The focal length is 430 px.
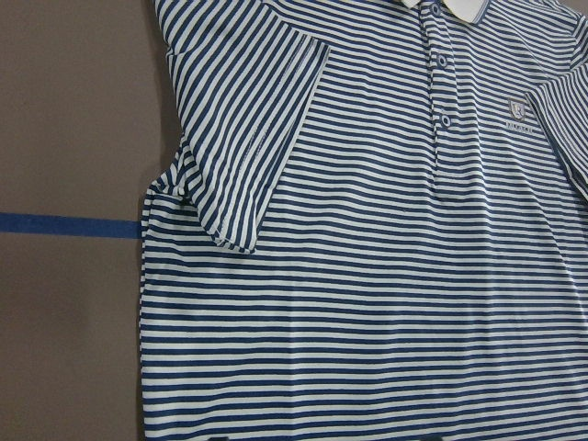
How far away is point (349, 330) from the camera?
27.9 centimetres

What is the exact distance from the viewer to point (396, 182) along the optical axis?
0.316 metres

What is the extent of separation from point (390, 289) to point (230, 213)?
0.125 meters

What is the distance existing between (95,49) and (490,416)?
0.360 metres

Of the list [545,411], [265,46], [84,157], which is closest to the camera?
[84,157]

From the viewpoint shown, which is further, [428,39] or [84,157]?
[428,39]

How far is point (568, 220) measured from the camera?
38.5 cm

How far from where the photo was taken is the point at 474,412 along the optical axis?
0.305 metres

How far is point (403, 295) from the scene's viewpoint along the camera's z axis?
300 mm

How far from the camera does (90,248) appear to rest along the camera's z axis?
0.753ft

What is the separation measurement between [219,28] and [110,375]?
0.705 ft

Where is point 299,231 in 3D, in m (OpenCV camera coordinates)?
(0.004, 0.006, 0.278)

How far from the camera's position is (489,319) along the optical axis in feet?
1.070

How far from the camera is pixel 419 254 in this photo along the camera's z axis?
311mm

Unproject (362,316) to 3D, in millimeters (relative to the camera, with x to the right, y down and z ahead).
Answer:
(45, 62, 284)

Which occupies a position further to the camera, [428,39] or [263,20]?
[428,39]

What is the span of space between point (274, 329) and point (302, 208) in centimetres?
8.0

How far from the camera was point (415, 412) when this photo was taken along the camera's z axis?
0.940ft

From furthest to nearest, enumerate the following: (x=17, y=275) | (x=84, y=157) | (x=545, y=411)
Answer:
(x=545, y=411)
(x=84, y=157)
(x=17, y=275)

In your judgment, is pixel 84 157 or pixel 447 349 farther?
pixel 447 349

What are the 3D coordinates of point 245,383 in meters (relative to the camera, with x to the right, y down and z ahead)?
(-0.028, 0.093, 0.247)

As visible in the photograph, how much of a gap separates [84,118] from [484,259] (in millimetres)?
296

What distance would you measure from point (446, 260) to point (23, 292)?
0.272 meters
